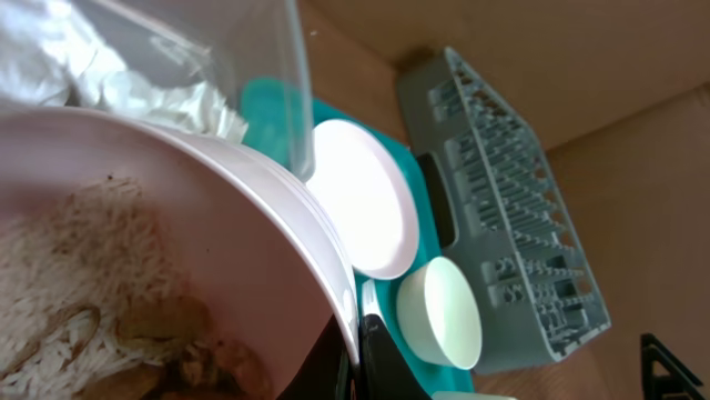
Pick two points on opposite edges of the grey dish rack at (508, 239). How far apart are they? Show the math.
Actual span ~ 49.7 cm
Edge pixels: (460, 57), (547, 362)
Apparent span = sqrt((547 - 460)**2 + (362 - 57)**2) = 317 px
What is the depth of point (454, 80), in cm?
57.0
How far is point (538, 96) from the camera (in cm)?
82.9
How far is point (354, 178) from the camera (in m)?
0.409
